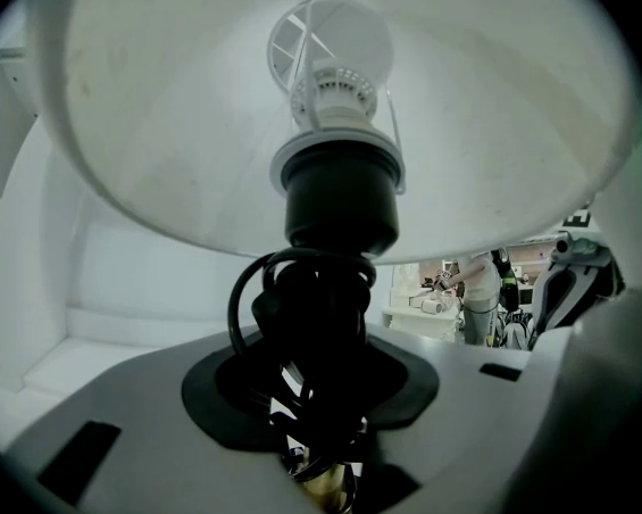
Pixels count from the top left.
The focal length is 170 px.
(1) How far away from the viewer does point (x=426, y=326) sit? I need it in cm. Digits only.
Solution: 93.7
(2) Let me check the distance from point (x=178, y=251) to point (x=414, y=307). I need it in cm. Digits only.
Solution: 128.1
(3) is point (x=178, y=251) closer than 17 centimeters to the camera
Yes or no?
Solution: No
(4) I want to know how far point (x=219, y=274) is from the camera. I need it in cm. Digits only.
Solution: 42.0
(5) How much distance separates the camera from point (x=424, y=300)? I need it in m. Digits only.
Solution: 1.011
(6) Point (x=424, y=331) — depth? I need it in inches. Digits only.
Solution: 37.2
